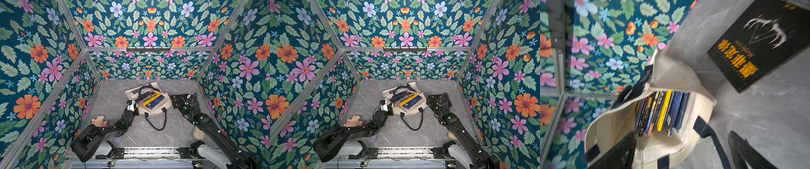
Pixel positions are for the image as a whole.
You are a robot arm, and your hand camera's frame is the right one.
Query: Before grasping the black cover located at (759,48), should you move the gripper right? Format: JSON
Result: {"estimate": true}
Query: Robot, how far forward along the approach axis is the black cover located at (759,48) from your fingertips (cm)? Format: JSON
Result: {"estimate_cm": 15.6}
